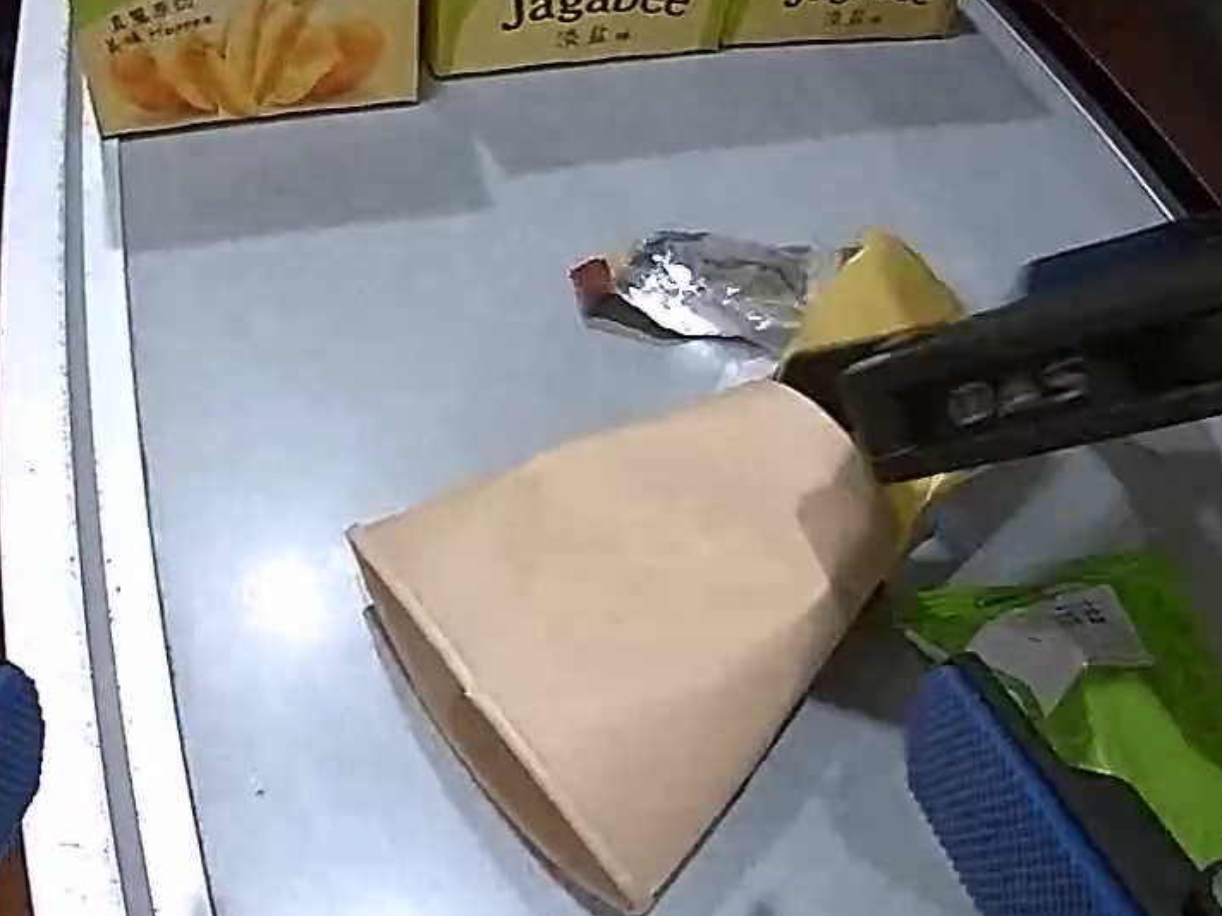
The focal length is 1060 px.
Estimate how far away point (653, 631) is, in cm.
17.7
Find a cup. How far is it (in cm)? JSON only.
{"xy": [616, 604], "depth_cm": 18.0}
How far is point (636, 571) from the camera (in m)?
0.183
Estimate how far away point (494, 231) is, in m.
0.294
